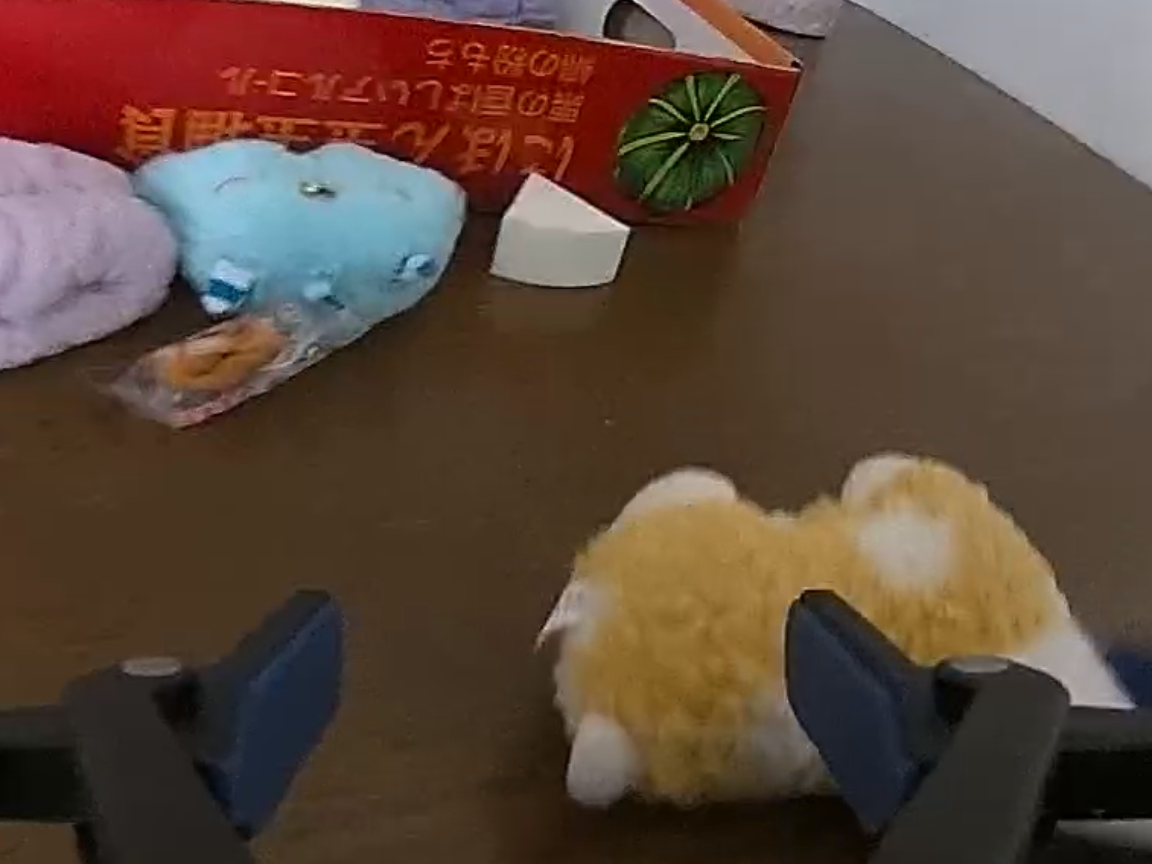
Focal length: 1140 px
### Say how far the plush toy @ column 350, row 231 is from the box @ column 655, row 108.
144 mm

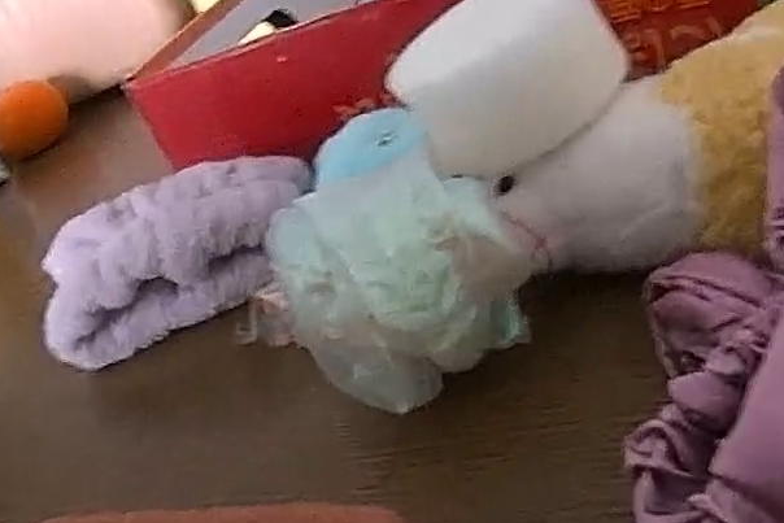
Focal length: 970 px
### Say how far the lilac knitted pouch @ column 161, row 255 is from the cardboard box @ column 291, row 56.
100 mm

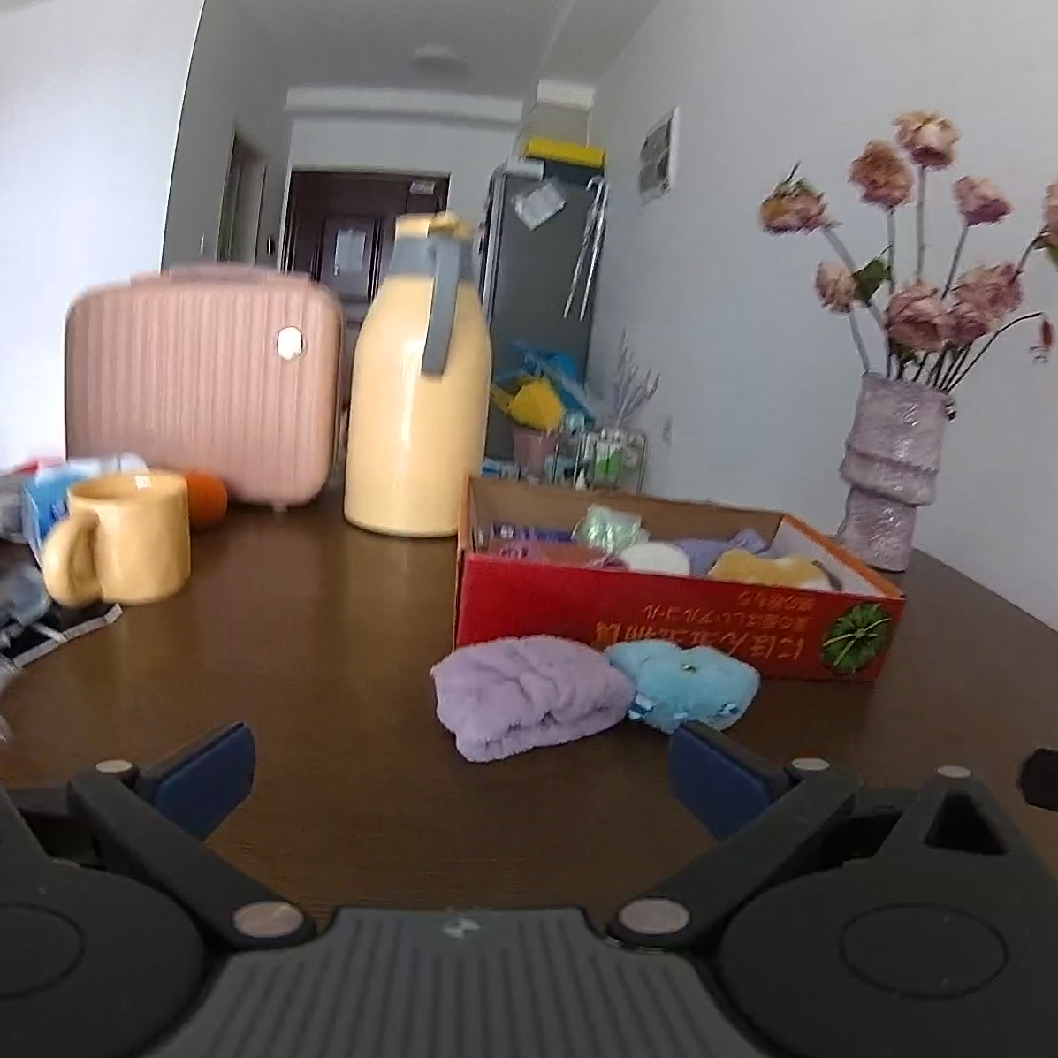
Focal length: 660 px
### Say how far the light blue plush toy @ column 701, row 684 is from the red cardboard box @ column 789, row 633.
118 mm

